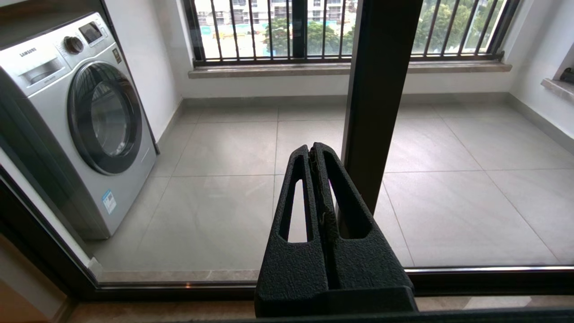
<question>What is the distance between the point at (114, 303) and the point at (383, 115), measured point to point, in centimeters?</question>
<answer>120.8</answer>
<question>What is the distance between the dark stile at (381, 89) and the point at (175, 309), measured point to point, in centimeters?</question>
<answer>107.1</answer>
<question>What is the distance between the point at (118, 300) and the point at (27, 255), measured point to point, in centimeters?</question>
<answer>37.5</answer>
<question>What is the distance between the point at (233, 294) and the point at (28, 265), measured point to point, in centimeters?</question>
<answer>66.8</answer>
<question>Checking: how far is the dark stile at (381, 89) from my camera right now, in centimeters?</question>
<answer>53.9</answer>
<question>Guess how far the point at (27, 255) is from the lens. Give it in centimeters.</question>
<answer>89.1</answer>
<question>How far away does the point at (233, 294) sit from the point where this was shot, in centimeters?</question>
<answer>108.8</answer>
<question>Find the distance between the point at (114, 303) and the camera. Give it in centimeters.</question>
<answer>111.4</answer>
